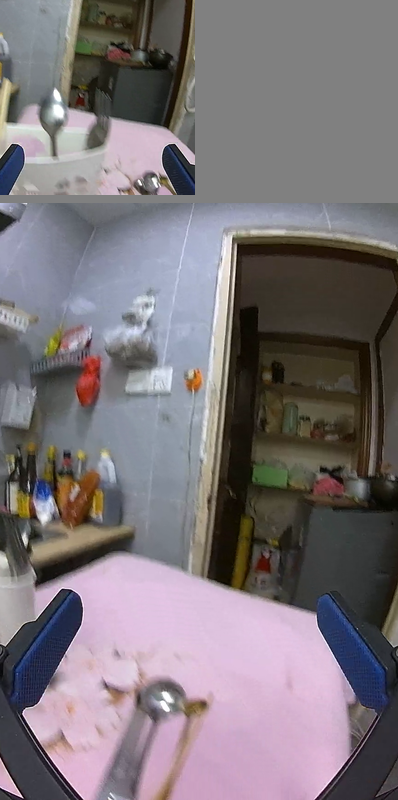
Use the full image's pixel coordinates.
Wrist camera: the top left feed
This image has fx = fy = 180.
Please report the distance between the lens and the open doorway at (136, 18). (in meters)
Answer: 2.02m
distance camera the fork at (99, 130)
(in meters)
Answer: 0.20m
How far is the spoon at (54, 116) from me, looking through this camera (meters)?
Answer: 0.22m
